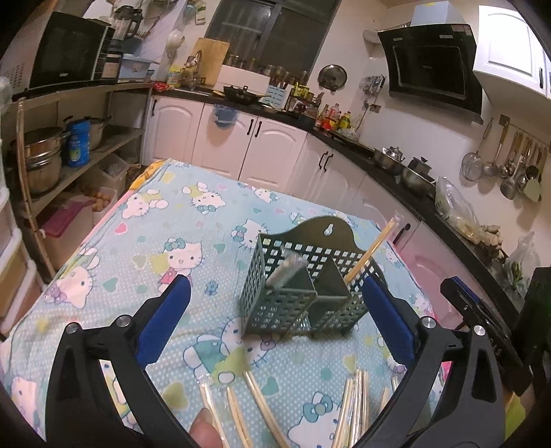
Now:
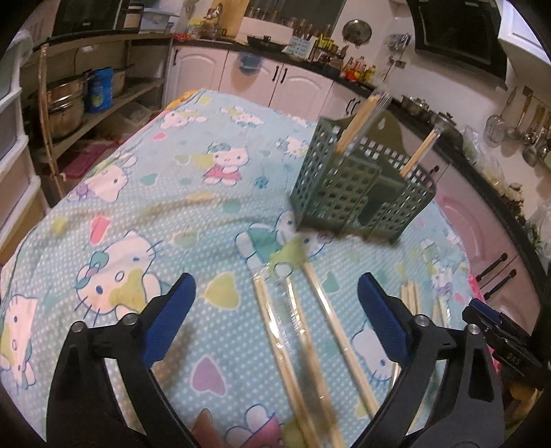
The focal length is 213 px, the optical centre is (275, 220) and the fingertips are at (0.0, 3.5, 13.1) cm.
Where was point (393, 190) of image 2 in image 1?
[335, 302]
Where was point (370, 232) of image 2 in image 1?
[317, 331]
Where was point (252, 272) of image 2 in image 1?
[198, 381]
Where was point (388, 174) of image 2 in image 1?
[327, 291]
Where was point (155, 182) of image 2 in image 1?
[116, 289]
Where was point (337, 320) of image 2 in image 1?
[273, 418]
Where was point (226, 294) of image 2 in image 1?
[178, 398]
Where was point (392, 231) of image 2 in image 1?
[341, 326]
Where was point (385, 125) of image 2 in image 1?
[332, 230]
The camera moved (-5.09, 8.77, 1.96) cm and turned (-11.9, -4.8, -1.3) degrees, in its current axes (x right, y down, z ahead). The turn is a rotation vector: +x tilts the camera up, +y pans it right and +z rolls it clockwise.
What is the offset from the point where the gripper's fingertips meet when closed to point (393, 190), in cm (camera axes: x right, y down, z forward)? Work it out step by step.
In image 1: (335, 302)
Lens distortion: too large to triangulate
Depth ≈ 22.7 cm
Right of the camera ≈ 14.3 cm
Down from the camera ≈ -3.6 cm
Offset = (right, down, depth) - fingertips = (14.3, -3.6, 22.7) - (0.0, 3.5, 13.1) = (14.3, -7.1, 9.6) cm
Would closing now pinch that exact spot? no
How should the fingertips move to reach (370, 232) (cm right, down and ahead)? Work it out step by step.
In image 1: (317, 331)
Lens distortion: too large to triangulate
Depth ≈ 27.9 cm
Right of the camera ≈ 13.4 cm
Down from the camera ≈ 1.7 cm
Offset = (right, down, depth) - fingertips = (13.4, 1.7, 27.9) - (0.0, 3.5, 13.1) = (13.4, -1.8, 14.8) cm
Would closing now pinch that exact spot? no
